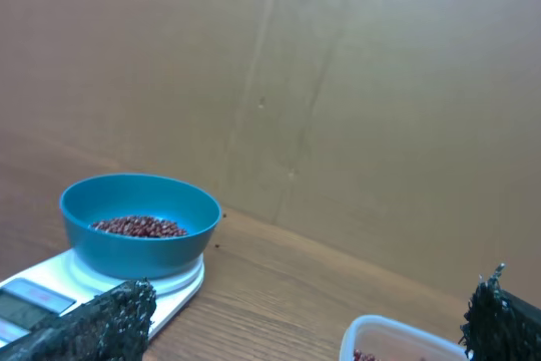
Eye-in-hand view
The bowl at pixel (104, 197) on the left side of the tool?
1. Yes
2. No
1
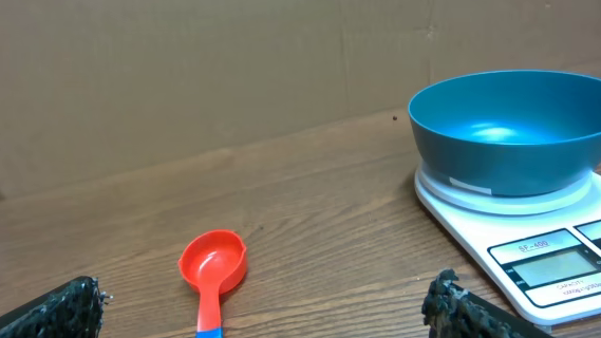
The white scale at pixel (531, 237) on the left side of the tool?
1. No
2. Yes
1
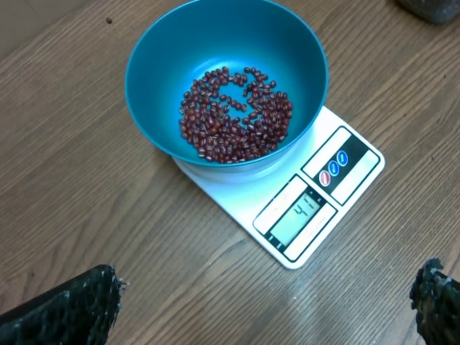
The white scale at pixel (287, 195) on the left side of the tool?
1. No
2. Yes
1
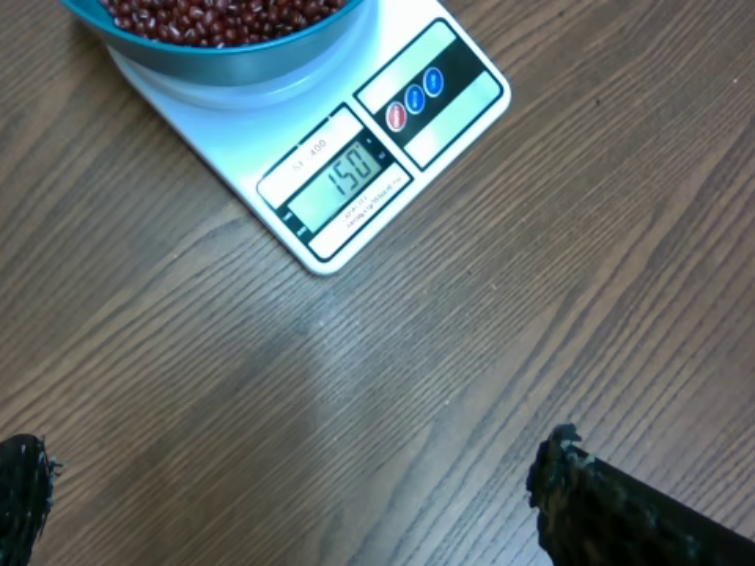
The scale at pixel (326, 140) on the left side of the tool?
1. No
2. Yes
1
